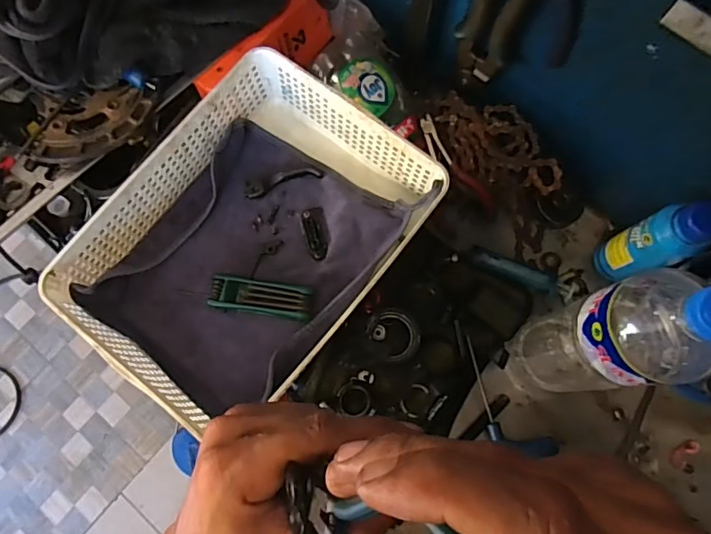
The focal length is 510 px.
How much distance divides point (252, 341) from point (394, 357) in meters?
0.15

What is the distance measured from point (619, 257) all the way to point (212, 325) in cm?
41.8

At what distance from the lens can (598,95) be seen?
1.572 ft

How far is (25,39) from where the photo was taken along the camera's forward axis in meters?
0.44

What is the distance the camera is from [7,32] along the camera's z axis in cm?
43.4

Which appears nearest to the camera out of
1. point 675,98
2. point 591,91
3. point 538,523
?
point 538,523

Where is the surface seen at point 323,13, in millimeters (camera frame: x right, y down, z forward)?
(-40, -293, 601)

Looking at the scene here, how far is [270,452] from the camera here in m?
0.22

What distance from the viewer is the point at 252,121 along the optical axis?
575 millimetres

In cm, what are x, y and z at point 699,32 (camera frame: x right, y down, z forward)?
(22.1, -15.1, 35.0)

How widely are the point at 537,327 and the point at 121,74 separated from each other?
0.49 meters

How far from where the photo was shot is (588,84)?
477 millimetres

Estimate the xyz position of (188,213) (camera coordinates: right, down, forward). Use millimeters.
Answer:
(-185, -58, 552)

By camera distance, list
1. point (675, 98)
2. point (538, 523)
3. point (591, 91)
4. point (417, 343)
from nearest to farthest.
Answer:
point (538, 523) < point (675, 98) < point (591, 91) < point (417, 343)

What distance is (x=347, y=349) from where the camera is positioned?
547mm

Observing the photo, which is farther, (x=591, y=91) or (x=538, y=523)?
(x=591, y=91)

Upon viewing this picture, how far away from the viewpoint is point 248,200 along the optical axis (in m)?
0.56

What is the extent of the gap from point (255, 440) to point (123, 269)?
37.5cm

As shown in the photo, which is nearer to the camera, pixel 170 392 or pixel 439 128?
pixel 170 392

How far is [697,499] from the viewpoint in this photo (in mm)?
521

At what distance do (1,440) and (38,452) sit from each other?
10.9 cm

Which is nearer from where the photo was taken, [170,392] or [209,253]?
[170,392]

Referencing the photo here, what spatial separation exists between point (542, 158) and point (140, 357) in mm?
463
